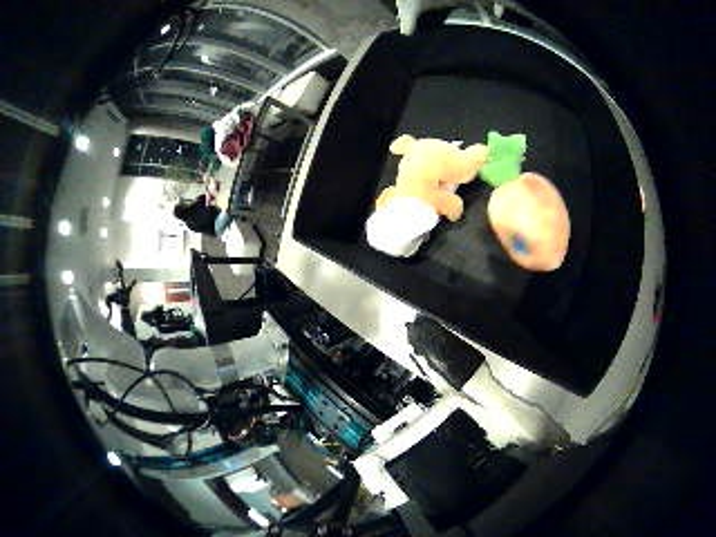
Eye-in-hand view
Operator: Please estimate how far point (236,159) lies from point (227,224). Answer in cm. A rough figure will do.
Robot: 152
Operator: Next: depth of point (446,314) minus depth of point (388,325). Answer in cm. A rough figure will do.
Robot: -17
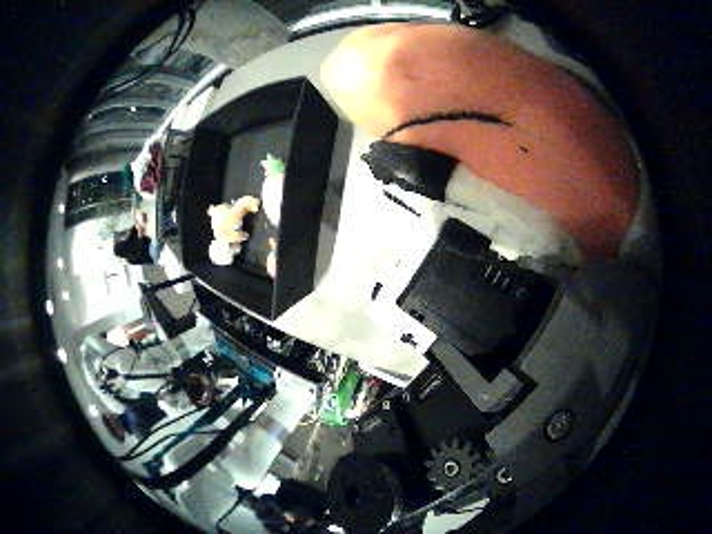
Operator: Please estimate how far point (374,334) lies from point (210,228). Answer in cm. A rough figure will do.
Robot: 54
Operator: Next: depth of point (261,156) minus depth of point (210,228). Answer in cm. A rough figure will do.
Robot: -5
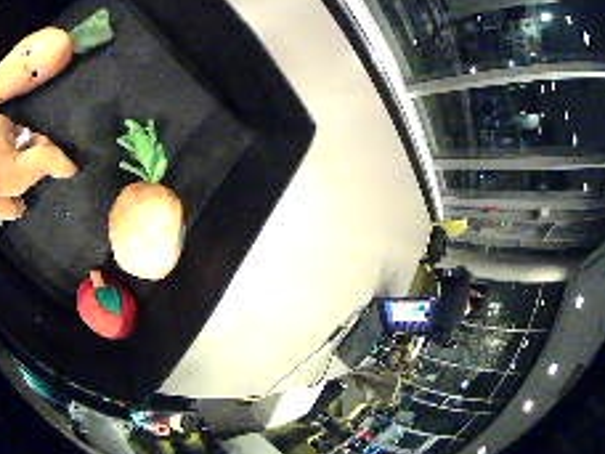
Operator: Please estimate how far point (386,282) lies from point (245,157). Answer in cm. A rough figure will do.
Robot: 79
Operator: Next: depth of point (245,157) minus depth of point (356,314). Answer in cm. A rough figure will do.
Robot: -45
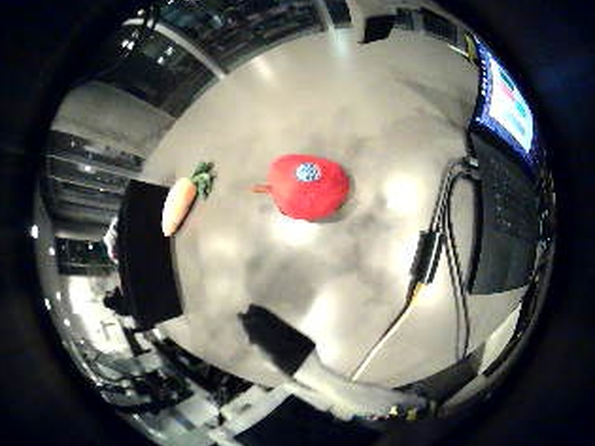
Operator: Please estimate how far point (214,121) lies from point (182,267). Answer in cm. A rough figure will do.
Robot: 40
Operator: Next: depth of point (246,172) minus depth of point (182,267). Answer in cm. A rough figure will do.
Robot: -5
